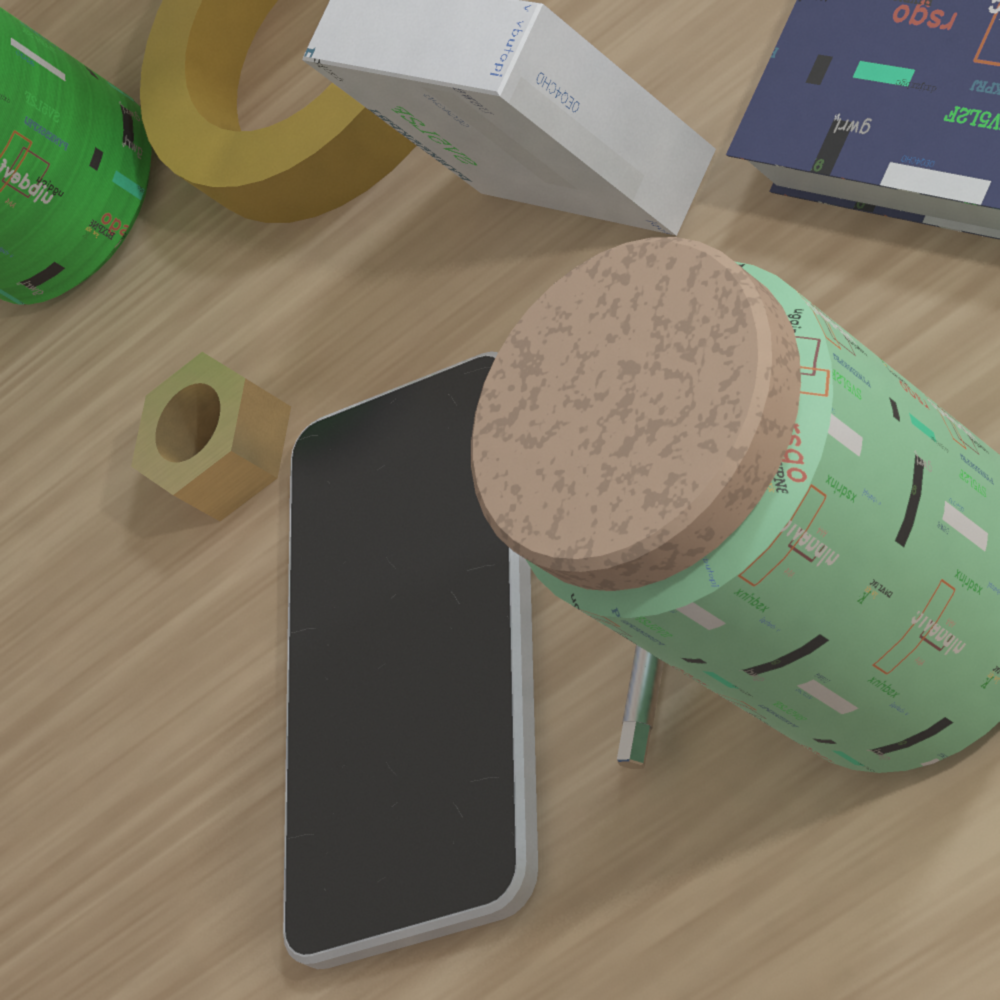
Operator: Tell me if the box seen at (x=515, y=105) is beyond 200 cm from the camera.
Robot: No
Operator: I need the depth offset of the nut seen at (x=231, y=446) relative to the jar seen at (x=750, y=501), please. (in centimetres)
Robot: 24.6 cm
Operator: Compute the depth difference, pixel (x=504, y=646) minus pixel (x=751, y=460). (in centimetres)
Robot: 17.7 cm
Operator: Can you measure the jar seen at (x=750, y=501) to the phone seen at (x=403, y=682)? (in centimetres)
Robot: 20.9 cm
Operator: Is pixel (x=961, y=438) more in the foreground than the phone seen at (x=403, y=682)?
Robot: Yes
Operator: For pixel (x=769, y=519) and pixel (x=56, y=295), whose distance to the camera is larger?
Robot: Pixel (x=56, y=295)
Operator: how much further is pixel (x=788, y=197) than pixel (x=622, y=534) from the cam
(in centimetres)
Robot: 18.2 cm
